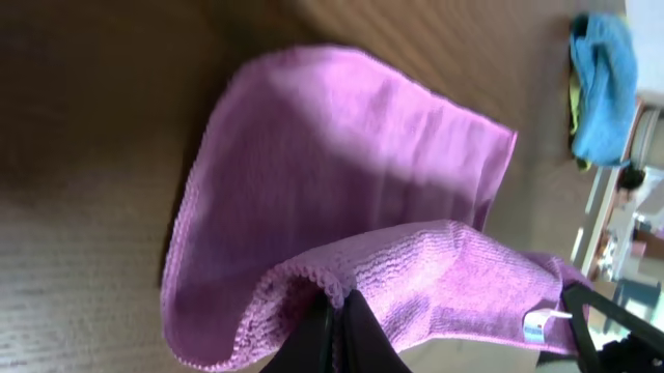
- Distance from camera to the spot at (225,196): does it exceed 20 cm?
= No.
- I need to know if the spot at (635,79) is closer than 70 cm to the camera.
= Yes.
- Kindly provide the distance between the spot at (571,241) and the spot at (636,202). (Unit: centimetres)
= 56.3
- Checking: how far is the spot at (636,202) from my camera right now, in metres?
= 1.074
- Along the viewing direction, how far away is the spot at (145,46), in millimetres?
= 111
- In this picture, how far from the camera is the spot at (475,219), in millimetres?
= 321
